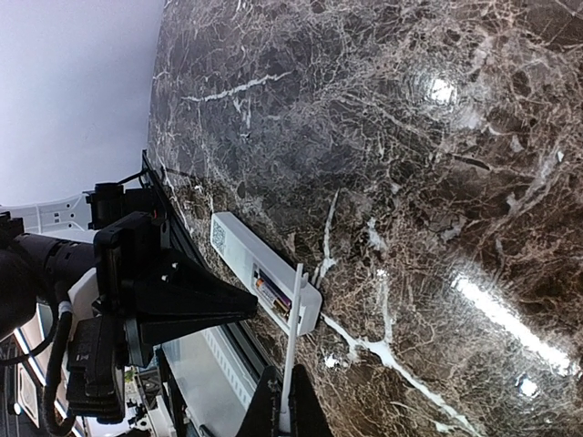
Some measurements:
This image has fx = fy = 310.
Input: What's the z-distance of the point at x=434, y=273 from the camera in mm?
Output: 135 mm
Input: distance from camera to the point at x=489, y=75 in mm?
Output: 100 mm
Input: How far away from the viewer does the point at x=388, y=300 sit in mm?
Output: 160 mm
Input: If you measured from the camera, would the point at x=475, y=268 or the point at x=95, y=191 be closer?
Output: the point at x=475, y=268
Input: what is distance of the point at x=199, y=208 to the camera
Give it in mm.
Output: 391 mm
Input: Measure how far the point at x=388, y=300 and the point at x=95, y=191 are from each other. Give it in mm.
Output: 521 mm
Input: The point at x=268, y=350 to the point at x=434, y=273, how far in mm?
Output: 193 mm
